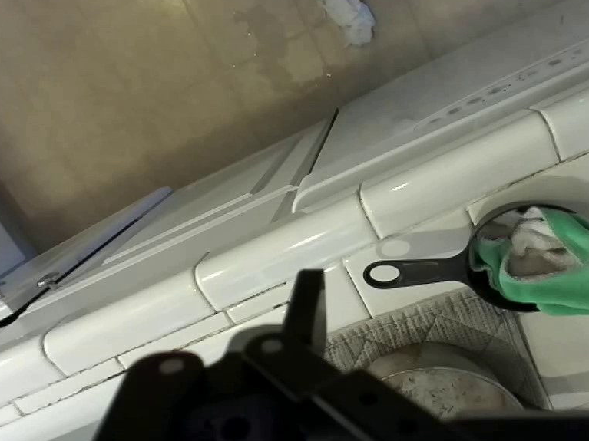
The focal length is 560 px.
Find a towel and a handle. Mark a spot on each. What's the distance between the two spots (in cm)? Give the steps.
Towel: at (535, 245), depth ~ 45.6 cm
Handle: at (419, 271), depth ~ 46.8 cm
Difference in the image plane ~ 9.5 cm
Depth difference = 46.8 - 45.6 = 1.2 cm
Distance = sqrt(difference in the image plane**2 + depth difference**2) = sqrt(9.5**2 + 1.2**2) = 9.6 cm
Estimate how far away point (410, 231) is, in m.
0.460
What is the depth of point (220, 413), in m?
0.111
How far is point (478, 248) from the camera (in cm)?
45.4
